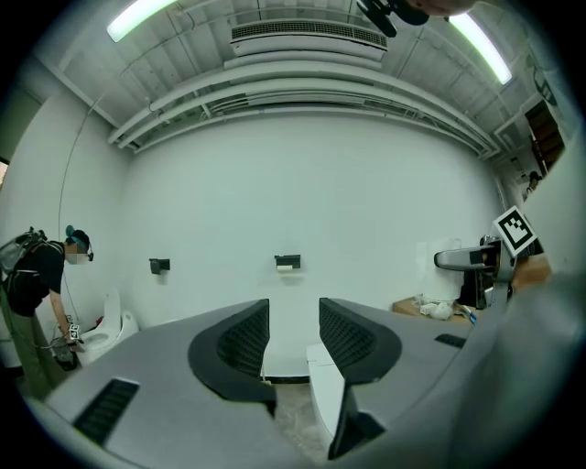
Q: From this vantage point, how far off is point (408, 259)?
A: 1003 millimetres
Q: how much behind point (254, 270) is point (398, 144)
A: 176 millimetres
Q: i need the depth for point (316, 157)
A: 1142 millimetres
